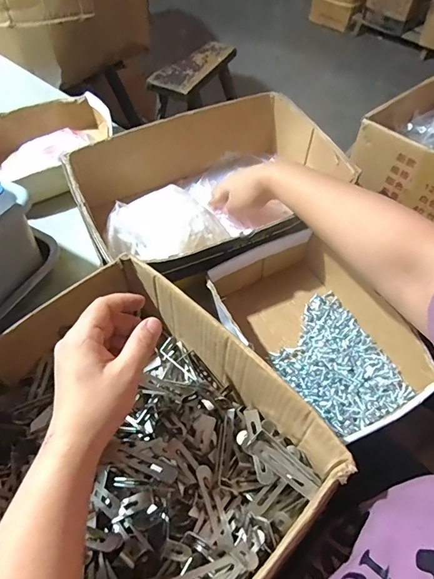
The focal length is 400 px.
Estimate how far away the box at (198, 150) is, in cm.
58.3
